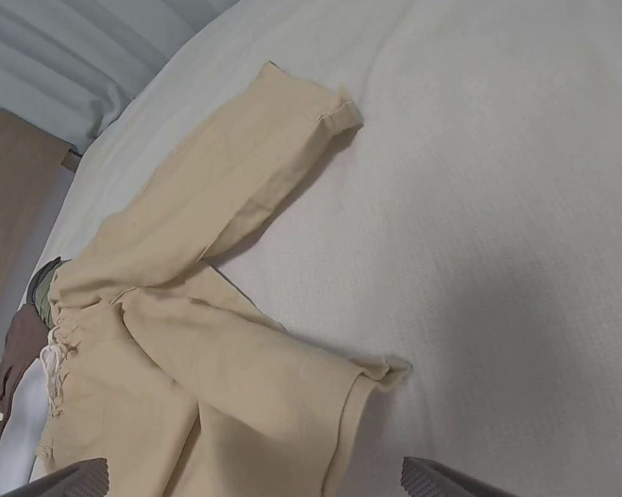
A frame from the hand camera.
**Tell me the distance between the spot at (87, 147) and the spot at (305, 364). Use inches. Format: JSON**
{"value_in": 59}

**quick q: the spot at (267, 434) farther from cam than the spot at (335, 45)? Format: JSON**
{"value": false}

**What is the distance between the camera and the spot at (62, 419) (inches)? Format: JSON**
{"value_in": 10}

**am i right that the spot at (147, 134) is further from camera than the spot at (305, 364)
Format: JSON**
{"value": true}

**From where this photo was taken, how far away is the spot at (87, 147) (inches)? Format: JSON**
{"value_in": 45}

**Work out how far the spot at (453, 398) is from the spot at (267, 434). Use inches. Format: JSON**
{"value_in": 3}

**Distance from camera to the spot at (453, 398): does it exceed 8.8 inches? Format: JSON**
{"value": false}

